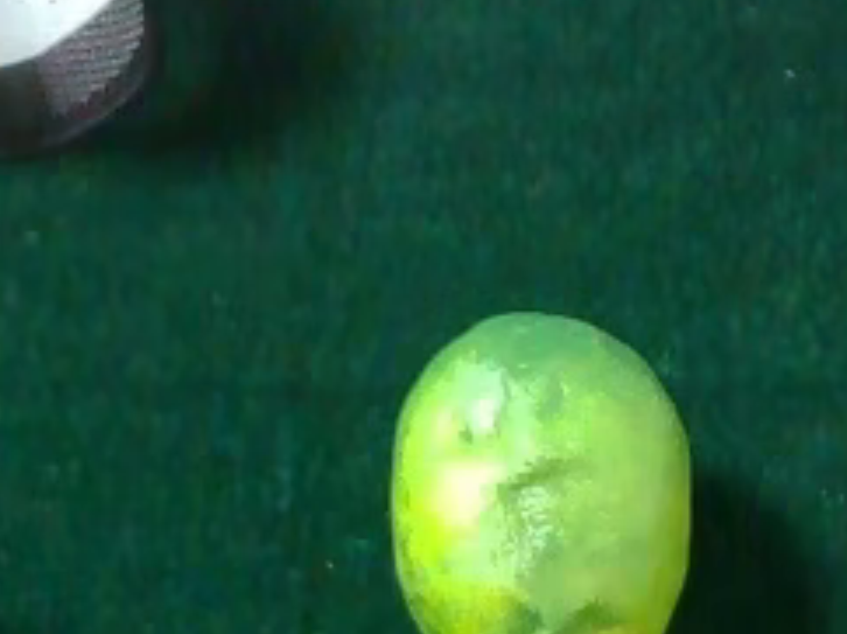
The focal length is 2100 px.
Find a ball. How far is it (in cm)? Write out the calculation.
Position in the image: (540, 509)
Endpoints: (390, 513), (691, 513)
Size in the image = 691 - 390 = 301 px
True size ≈ 5.8 cm
Depth = focal length * true size / size in the image = 2100 * 5.8 / 301 = 40.5 cm
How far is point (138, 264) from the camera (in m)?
0.529
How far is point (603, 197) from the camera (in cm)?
52.6
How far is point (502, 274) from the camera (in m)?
0.512
